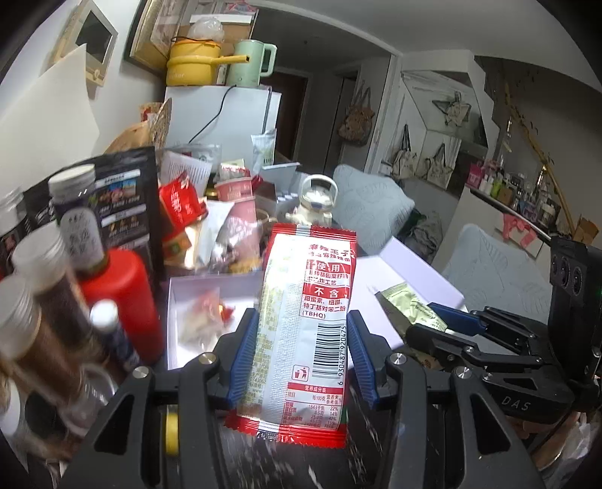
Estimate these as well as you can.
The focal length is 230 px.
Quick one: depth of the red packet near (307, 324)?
11.6 centimeters
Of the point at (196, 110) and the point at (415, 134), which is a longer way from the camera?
The point at (415, 134)
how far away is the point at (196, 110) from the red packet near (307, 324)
99.2 centimeters
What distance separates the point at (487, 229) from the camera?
125.3 centimeters
